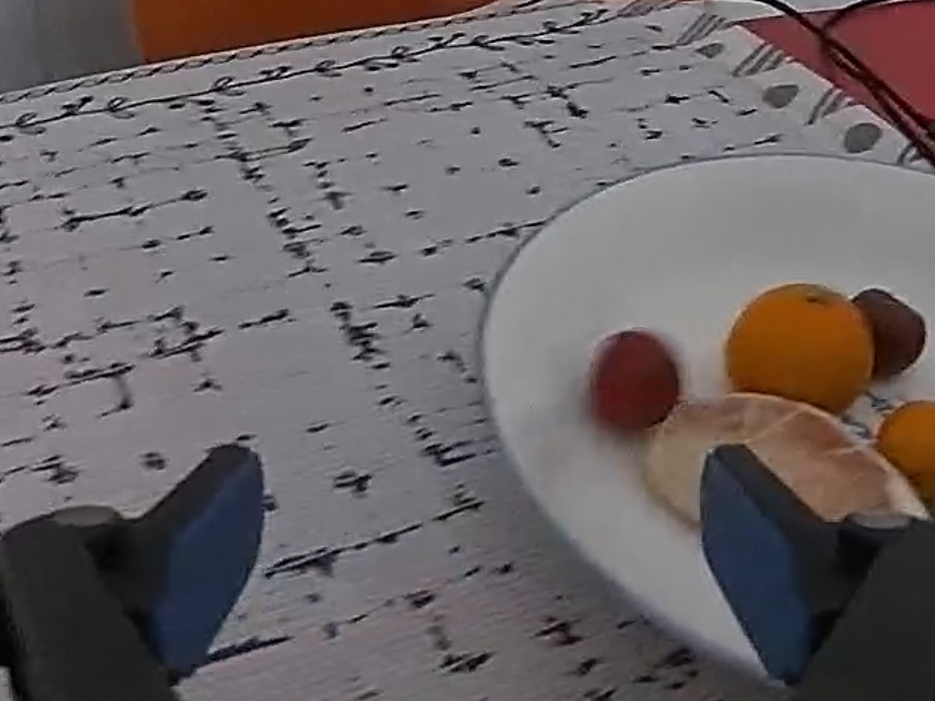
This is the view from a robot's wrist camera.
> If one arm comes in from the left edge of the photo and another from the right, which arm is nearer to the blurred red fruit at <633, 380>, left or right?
Right
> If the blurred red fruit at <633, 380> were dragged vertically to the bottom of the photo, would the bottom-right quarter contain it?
Yes
